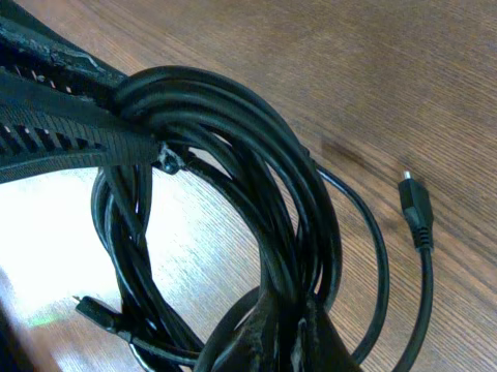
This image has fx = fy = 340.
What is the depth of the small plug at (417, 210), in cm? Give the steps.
Physical size: about 1.8 cm
Opposite edges: (402, 214), (431, 208)
Size in pixels = sqrt((431 - 402)^2 + (214 - 208)^2) = 30 px
Distance = focal length * physical size / size in pixels = 340 * 1.8 / 30 = 20.4 cm
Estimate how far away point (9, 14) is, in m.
0.089
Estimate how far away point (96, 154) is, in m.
0.105
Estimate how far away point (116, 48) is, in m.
0.344
